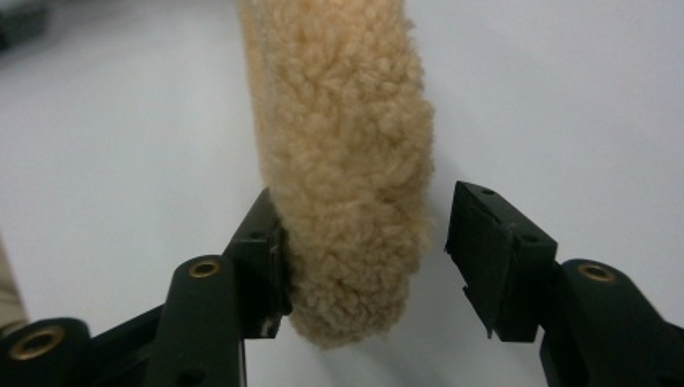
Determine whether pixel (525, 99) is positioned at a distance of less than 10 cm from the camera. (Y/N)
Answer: N
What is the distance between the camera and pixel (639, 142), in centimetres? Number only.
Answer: 19.7
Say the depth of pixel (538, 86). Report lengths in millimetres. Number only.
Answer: 218
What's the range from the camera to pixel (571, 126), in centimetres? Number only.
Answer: 20.3
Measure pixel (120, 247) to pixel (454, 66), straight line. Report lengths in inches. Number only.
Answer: 8.7
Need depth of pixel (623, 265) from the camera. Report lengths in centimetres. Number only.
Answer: 16.5
